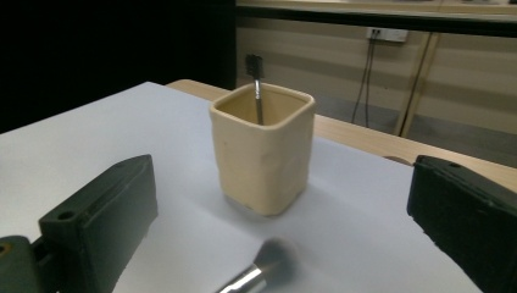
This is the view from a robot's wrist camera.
**Question:** 20 cm of clearance, enough for the cream square cup? (Y/N)
**Answer:** Y

**Question:** Work out whether the thin dark brush @ [256, 90] or the black makeup brush @ [254, 274] is the more distant one.
**Answer:** the thin dark brush

**Question:** Please report the distance between the lens and the cream square cup.
**Answer:** 21.8 cm

